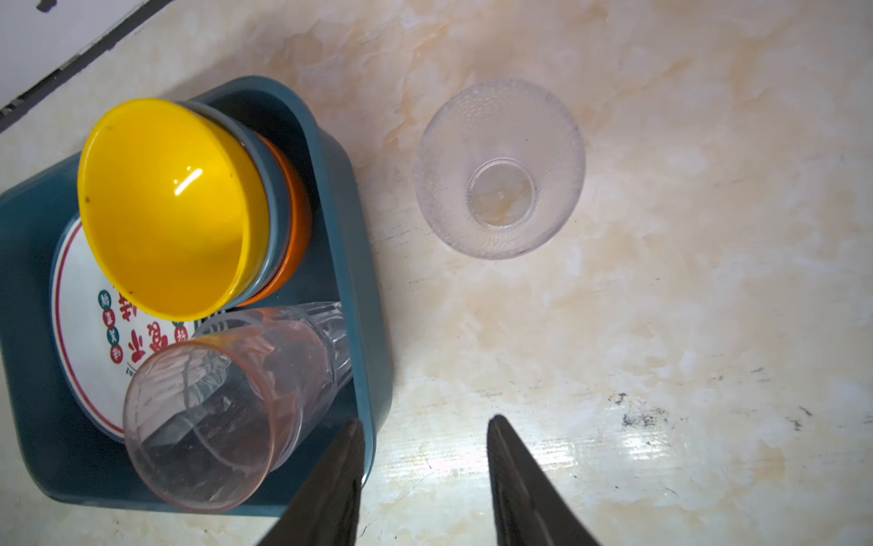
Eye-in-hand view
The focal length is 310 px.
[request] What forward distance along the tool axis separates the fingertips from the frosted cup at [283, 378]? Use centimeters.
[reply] That'd be 4.5 centimeters.
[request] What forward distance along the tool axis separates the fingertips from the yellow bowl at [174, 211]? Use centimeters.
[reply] That'd be 13.4 centimeters.
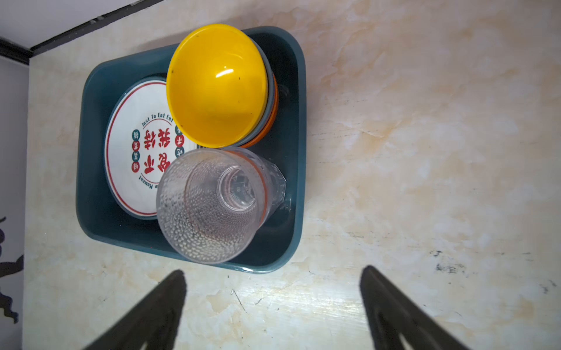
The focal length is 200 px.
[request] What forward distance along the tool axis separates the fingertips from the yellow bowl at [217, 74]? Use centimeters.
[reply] That'd be 18.9 centimeters.
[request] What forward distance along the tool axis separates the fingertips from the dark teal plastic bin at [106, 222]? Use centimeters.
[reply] That'd be 18.4 centimeters.
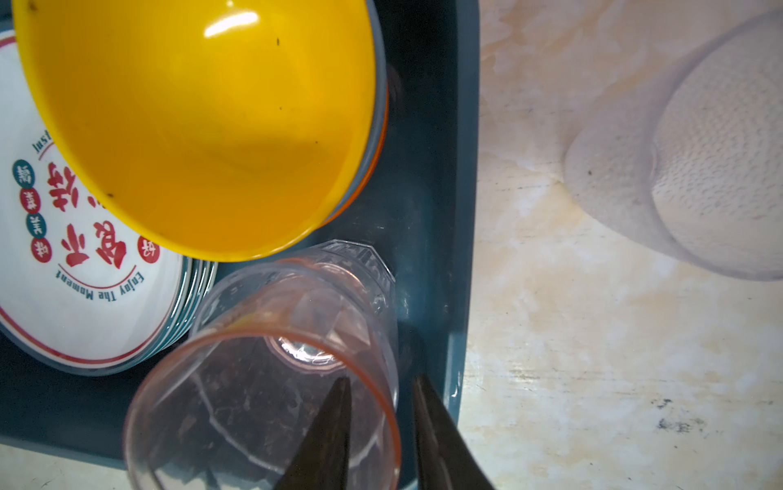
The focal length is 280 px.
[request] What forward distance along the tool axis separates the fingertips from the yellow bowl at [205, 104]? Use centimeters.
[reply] That'd be 7.1 centimeters.
